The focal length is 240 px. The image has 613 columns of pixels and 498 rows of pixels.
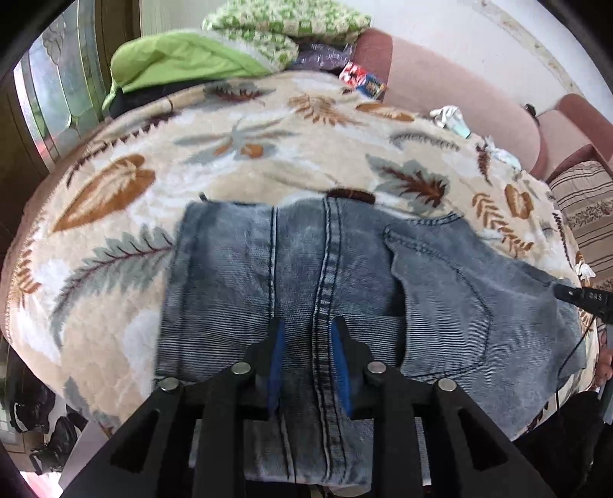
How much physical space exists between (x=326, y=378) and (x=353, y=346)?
4.6 cm

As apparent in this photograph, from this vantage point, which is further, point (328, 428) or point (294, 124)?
point (294, 124)

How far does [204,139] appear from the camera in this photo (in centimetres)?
27.6

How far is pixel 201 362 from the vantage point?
0.371 feet

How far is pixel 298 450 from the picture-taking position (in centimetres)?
9.9

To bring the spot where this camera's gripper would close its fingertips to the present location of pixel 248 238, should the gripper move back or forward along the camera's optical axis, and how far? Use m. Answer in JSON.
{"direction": "forward", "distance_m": 0.022}

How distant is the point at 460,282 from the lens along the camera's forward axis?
18.3 cm

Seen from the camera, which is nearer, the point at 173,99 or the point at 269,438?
the point at 269,438

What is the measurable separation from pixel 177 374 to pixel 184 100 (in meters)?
0.447

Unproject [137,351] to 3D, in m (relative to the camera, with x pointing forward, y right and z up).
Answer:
(0.136, -0.128, -0.068)

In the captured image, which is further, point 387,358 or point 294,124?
point 294,124

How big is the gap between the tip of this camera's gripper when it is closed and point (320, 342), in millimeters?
15

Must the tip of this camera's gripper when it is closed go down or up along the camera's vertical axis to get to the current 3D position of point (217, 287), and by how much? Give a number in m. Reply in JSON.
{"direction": "up", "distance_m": 0.020}

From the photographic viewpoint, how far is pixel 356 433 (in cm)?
10.7

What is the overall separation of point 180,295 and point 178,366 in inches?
1.70

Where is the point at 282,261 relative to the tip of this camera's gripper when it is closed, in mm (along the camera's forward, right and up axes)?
(19, -14, 36)

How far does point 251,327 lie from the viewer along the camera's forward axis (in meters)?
0.128

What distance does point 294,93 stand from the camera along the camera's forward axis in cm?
39.0

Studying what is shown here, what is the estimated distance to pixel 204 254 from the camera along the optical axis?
14.3cm

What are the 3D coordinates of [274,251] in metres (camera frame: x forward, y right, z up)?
(0.151, -0.020, 0.007)

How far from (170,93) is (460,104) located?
72.5 cm

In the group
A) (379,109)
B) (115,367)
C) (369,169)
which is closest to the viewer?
(115,367)

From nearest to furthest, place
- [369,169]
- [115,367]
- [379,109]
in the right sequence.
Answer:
[115,367]
[369,169]
[379,109]

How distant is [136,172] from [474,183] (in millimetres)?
545

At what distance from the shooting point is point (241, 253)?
14.7cm

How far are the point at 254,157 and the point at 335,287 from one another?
0.198m

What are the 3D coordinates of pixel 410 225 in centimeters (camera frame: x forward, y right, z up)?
(19.9, 9.7, 3.4)
